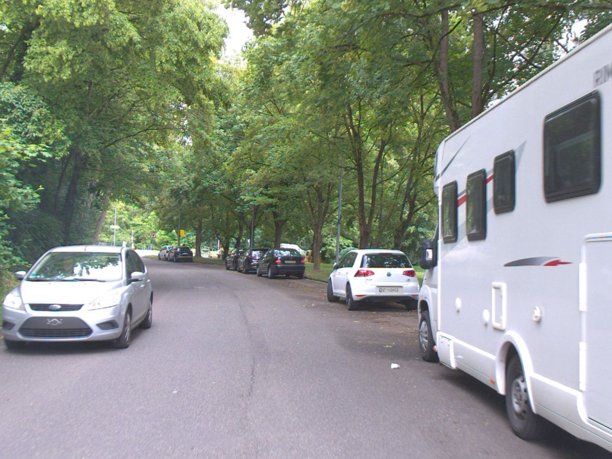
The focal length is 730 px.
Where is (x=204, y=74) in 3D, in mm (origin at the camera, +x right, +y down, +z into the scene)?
(-2907, -4270, 21106)

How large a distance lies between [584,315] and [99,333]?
7.71 metres

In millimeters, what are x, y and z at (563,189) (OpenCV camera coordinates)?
(1864, -275, 5255)

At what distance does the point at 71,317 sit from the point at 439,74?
1220 centimetres

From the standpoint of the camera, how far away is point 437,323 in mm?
9429

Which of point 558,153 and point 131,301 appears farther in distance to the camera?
point 131,301

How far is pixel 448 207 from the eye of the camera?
842 centimetres

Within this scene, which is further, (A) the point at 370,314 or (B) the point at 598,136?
(A) the point at 370,314

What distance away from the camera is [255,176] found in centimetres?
3987

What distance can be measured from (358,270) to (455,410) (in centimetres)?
1107

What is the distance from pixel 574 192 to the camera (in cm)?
484

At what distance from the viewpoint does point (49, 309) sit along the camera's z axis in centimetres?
1058

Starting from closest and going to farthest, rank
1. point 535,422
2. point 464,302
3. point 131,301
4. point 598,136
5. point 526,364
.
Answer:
point 598,136 < point 535,422 < point 526,364 < point 464,302 < point 131,301

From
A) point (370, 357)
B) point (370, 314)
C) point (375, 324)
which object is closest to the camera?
point (370, 357)

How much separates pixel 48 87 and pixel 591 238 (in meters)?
16.8

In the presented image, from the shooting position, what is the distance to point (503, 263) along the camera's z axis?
6.40m

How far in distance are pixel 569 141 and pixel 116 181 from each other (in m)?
34.3

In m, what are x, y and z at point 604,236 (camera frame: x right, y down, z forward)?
(1.84, 0.04, 4.47)

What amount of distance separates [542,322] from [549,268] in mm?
399

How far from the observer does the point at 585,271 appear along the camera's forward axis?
476 cm

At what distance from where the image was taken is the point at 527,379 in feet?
19.6

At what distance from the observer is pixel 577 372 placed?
4.83m

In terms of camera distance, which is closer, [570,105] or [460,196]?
[570,105]
